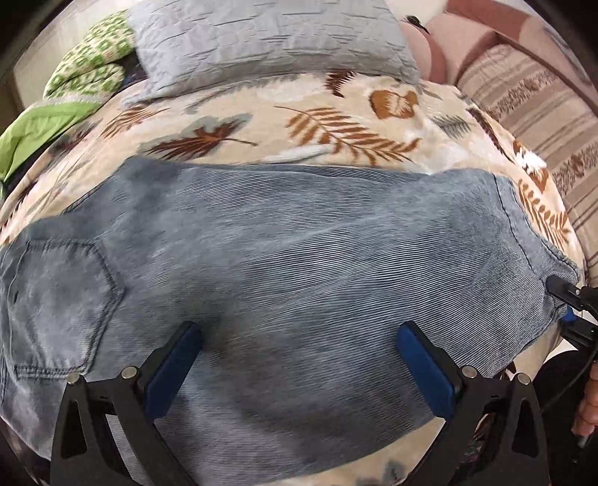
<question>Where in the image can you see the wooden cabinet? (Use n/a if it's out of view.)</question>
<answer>n/a</answer>
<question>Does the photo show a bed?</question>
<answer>Yes</answer>
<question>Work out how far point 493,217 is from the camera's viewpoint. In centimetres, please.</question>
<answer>Its depth is about 14.0 centimetres.</answer>
